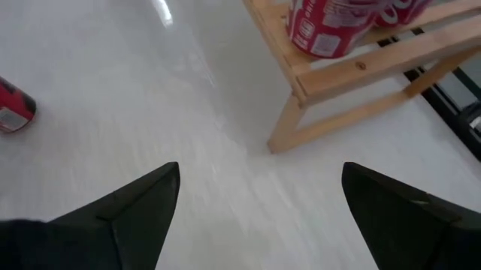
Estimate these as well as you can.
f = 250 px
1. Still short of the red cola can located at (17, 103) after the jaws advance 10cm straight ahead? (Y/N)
Y
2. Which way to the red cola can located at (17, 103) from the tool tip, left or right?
Going by the photo, left.
